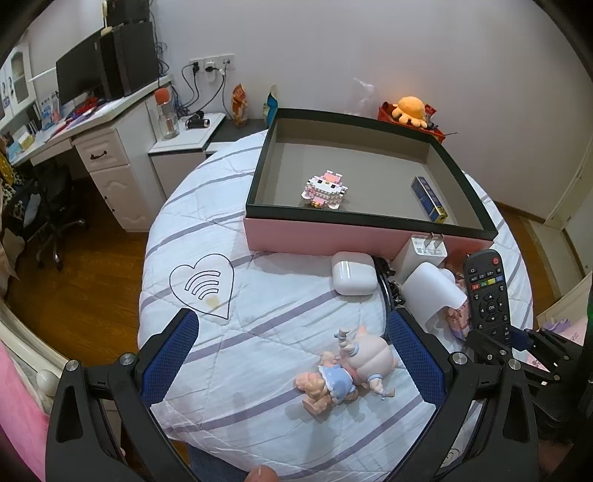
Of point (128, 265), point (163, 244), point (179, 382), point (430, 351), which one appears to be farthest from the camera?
point (128, 265)

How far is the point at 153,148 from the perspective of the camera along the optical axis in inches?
34.54

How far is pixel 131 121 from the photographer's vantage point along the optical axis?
681 millimetres

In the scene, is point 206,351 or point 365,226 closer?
point 206,351

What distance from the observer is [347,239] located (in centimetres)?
20.4

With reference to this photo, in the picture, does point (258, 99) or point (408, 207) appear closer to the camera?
point (408, 207)

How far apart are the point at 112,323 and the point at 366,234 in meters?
1.184

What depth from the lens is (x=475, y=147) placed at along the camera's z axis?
1.070 metres

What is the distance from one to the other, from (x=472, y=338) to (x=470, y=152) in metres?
1.616

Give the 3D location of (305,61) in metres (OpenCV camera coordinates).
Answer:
(0.070, -0.887, 0.851)

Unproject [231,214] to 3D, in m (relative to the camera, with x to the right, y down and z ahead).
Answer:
(-0.067, -0.033, 0.251)

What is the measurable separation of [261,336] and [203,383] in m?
0.063

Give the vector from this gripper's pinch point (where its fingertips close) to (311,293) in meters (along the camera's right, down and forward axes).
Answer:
(0.018, 0.009, 0.068)

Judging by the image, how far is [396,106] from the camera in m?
0.925

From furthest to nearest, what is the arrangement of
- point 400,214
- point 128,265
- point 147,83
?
1. point 128,265
2. point 147,83
3. point 400,214

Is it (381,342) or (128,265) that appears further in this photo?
(128,265)

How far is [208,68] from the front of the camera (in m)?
0.846

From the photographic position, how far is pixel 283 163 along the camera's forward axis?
312mm

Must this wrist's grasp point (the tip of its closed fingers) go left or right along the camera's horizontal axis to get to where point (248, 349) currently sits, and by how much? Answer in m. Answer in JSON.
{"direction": "left", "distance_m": 0.034}

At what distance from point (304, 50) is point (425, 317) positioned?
3.858ft

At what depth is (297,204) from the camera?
0.862 ft

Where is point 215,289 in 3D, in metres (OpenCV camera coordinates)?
(-0.068, 0.040, 0.195)

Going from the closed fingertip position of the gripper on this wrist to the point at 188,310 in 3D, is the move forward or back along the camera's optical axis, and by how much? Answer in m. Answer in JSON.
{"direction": "back", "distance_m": 0.032}

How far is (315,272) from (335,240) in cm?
3.6

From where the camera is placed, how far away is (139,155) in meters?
0.808

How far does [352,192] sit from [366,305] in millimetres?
151

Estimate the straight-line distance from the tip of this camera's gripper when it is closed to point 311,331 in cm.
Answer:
6.2
